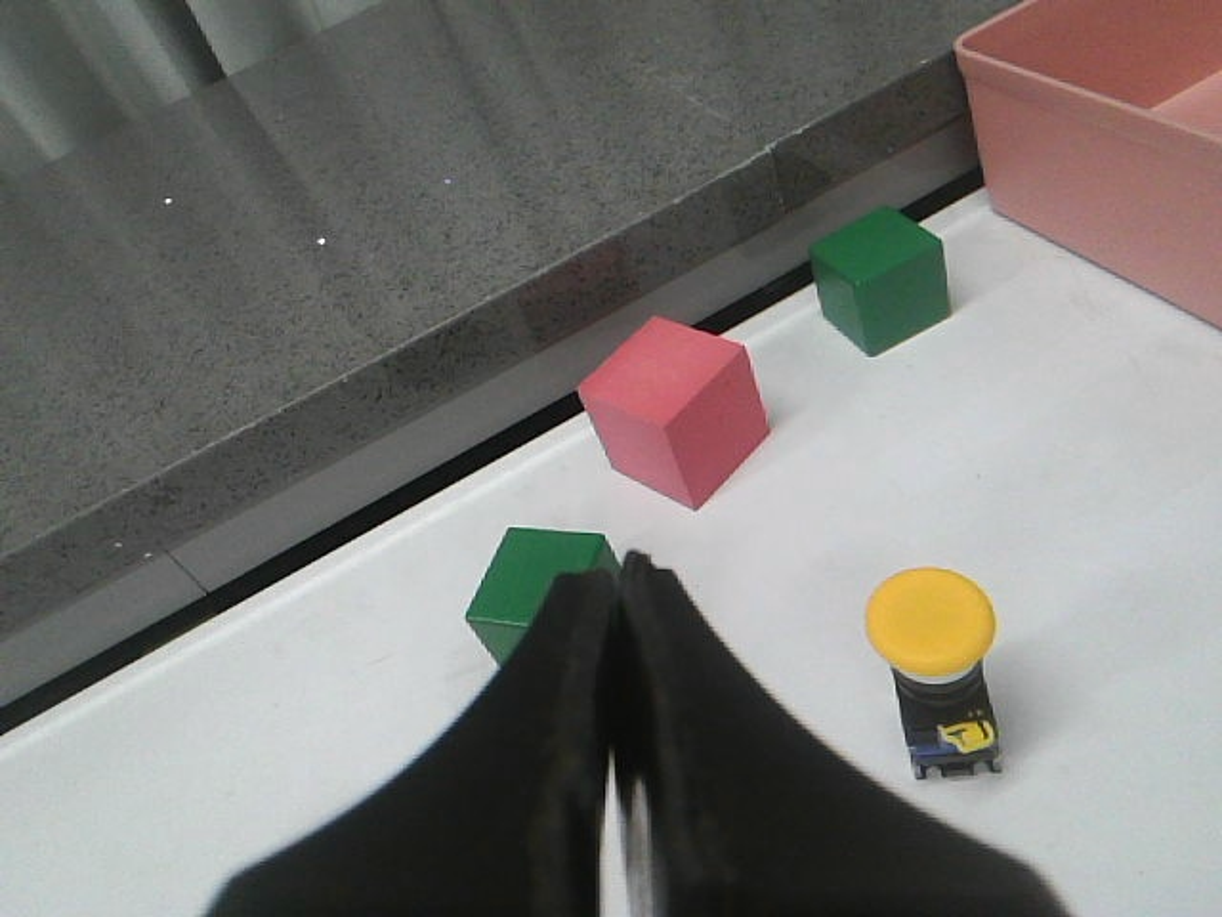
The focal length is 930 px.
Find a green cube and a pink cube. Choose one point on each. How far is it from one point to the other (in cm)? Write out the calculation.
Green cube: at (881, 268), depth ≈ 45.6 cm
Pink cube: at (673, 402), depth ≈ 41.7 cm
Gap across the image ≈ 12.2 cm
Depth gap = 45.6 - 41.7 = 3.9 cm
Distance = √(gap across the image² + depth gap²) = √(12.2² + 3.9²) = 12.8 cm
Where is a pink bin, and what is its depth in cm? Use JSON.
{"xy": [1148, 161], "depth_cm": 39.8}
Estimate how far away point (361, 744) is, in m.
0.41
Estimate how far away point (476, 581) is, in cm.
45.6
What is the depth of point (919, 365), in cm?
46.7
